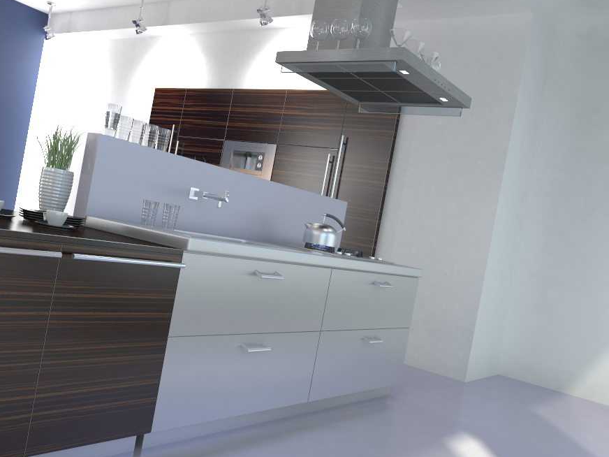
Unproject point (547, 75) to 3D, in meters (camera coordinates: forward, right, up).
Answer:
(5.79, 2.28, 1.43)

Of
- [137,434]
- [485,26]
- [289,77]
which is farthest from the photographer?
[289,77]

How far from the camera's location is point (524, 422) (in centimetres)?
420

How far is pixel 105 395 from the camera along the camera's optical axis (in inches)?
91.9

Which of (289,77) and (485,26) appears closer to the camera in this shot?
(485,26)

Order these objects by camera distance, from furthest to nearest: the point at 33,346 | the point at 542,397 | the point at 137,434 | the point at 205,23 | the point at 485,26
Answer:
the point at 205,23 > the point at 485,26 > the point at 542,397 > the point at 137,434 > the point at 33,346

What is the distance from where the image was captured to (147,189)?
10.6ft

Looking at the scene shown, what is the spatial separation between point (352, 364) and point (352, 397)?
0.31 metres

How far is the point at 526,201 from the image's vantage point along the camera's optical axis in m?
5.85

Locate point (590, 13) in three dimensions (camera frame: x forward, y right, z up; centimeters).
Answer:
(576, 267, 200)

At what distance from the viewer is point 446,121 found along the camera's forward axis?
5627mm

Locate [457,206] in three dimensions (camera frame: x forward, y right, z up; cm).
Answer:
(547, 135, 19)

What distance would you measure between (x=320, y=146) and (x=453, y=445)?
144 inches

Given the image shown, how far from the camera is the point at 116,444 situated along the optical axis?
2.48 m

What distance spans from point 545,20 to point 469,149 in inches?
53.6

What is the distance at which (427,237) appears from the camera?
5.61 metres

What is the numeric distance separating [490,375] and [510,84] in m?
2.66

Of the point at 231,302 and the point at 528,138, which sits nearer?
the point at 231,302

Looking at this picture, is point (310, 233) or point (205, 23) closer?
point (310, 233)

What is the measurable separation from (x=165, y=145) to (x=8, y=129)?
22.3 feet

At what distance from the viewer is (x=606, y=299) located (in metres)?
5.44

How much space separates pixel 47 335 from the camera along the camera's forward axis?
2.11 meters

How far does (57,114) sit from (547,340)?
755cm
